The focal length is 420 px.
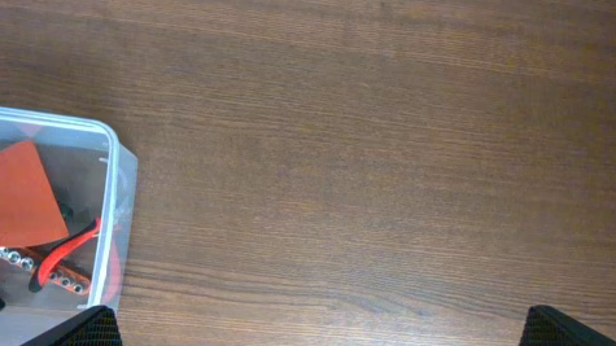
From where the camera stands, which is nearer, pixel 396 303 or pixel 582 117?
pixel 396 303

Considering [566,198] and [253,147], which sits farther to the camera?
[566,198]

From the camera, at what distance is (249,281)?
42.4 centimetres

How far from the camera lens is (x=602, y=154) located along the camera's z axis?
485 millimetres

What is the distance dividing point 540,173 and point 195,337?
0.413m

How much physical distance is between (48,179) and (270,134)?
221 millimetres

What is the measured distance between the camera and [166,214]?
1.385 ft

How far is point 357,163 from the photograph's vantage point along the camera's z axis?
0.450m

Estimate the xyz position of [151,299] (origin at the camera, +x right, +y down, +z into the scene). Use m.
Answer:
(-0.153, 0.124, 0.412)

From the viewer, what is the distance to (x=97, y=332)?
0.088 metres

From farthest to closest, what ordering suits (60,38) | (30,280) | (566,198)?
(566,198)
(60,38)
(30,280)

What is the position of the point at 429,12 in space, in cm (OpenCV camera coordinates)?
(14.0, -18.5, 47.9)

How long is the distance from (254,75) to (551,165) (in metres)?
0.350

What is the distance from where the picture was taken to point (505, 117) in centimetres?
47.6

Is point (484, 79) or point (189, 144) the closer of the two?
point (189, 144)

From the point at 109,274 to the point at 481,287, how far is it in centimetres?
36.7

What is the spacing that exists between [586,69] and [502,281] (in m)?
0.275

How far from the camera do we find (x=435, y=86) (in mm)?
470

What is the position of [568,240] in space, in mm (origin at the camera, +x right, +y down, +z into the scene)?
(295, 76, 468)

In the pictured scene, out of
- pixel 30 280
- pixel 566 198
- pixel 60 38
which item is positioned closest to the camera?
pixel 30 280

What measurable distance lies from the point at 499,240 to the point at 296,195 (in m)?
0.230

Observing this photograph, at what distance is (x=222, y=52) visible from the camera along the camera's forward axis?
44.7cm

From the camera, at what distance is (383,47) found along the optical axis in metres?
0.468
